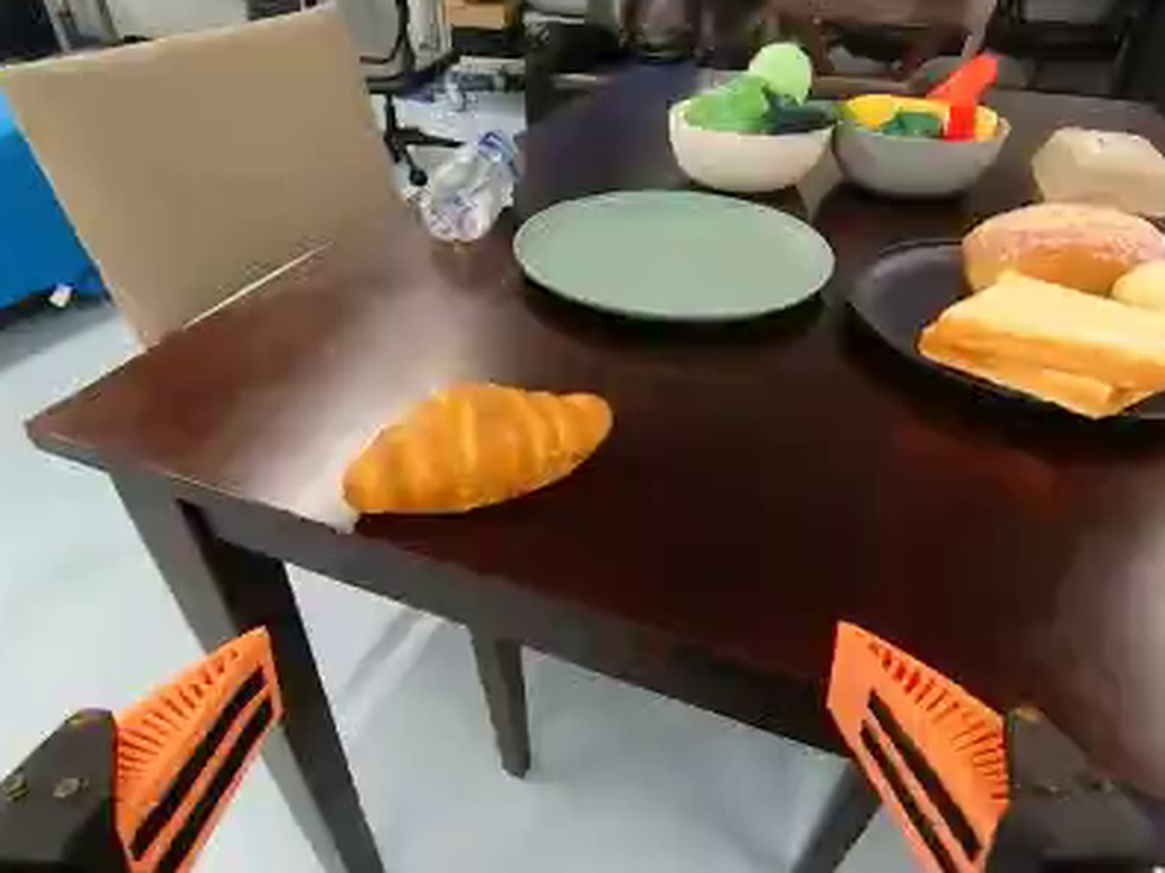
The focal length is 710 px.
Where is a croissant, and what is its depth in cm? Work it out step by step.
Pixel: (479, 449)
Edges: (361, 449), (597, 449)
Span in pixels = 597 − 361 = 236 px
Actual span ≈ 11.9 cm
Distance from the camera = focal length × actual span / span in pixels = 710 × 11.9 / 236 = 35.8 cm
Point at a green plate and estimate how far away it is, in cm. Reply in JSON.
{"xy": [673, 252], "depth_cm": 59.8}
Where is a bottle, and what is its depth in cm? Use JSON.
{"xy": [467, 190], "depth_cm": 59.6}
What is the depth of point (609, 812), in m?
0.93
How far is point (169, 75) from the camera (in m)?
0.80
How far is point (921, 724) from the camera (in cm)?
13.9
